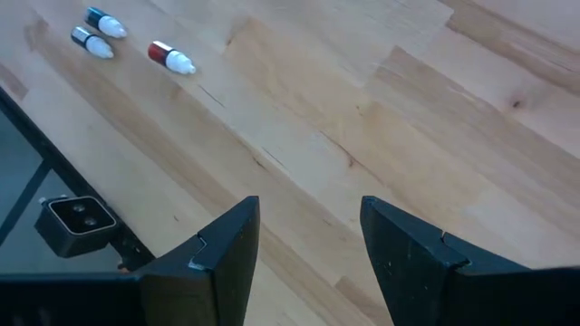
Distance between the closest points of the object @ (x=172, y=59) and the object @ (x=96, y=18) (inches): 2.1
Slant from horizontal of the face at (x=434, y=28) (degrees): 0
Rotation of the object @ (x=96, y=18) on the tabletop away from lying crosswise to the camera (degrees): 28
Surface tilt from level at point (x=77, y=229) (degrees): 83
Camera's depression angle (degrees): 74
